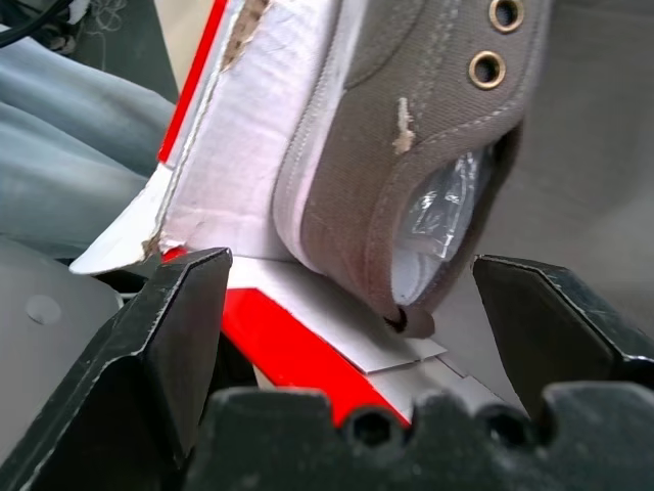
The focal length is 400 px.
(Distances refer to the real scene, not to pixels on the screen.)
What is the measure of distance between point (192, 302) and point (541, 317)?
0.065 meters

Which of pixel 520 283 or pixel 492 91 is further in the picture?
pixel 492 91

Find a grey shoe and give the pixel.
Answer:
(410, 134)

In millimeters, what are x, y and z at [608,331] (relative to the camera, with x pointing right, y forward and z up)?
(44, 62, -13)

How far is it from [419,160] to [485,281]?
0.140ft

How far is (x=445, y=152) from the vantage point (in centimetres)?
11.8

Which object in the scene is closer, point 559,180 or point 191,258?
point 191,258

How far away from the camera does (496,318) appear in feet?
0.303

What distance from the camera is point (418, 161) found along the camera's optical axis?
0.120 m

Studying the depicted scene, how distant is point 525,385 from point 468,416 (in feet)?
0.111

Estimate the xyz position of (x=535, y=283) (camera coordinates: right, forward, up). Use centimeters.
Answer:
(4.0, 7.5, -0.7)

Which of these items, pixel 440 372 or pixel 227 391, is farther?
pixel 440 372

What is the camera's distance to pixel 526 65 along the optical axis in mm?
114

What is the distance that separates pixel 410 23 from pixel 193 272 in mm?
100

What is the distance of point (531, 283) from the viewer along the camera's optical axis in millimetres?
77

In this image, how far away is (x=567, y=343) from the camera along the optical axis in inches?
2.67

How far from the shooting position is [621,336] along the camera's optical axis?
61 millimetres

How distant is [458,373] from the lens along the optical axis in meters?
0.152
